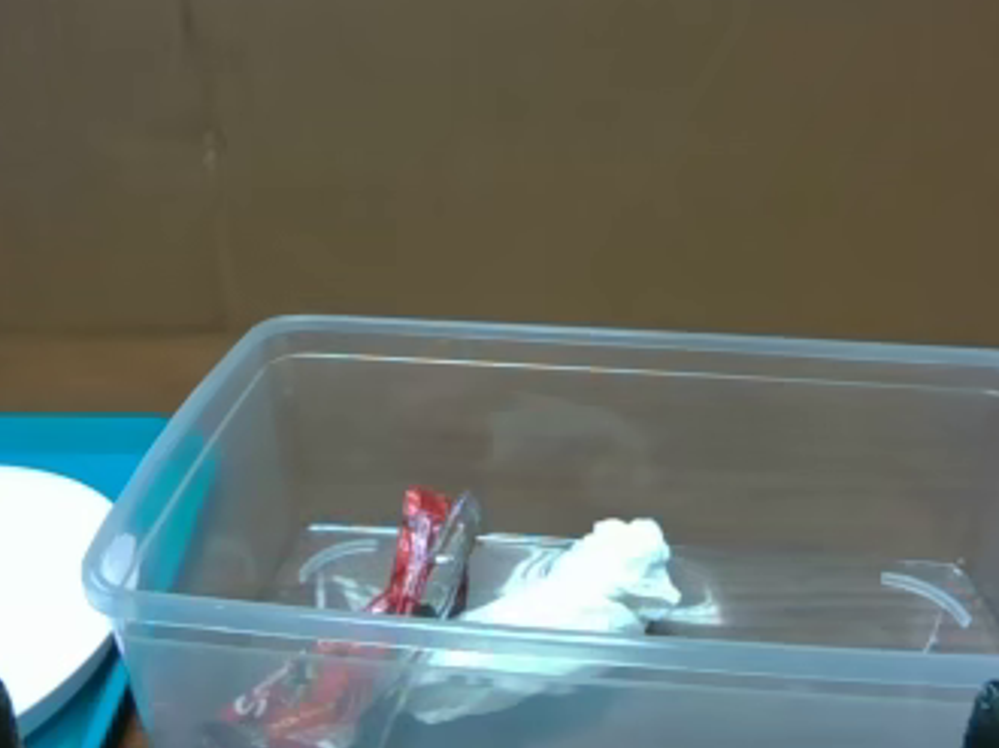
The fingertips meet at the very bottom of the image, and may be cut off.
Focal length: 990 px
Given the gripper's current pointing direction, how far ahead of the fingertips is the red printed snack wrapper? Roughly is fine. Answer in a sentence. The gripper's remaining advance to be level with the red printed snack wrapper is 134 millimeters.
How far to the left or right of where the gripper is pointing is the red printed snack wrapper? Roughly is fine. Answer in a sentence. The horizontal offset in the image from the tool tip to the red printed snack wrapper is 50 millimeters left.
